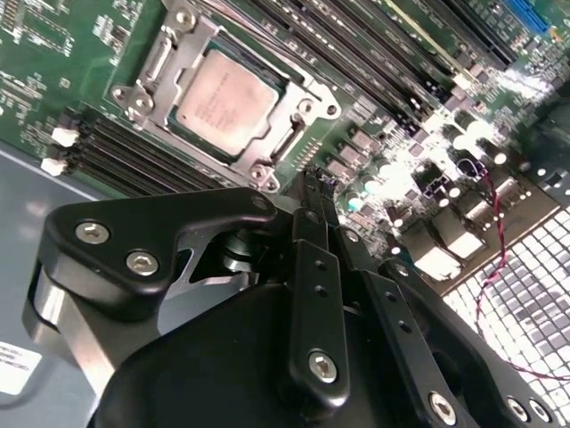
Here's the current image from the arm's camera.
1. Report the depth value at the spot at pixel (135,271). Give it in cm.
Approximately 7.0 centimetres
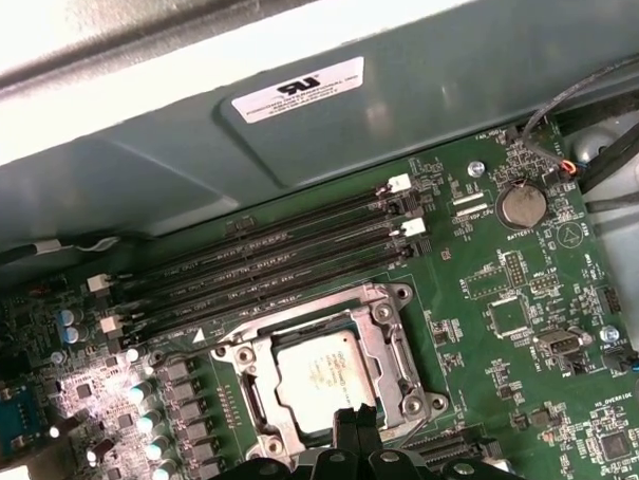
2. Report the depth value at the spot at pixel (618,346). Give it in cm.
Approximately 19.5 centimetres
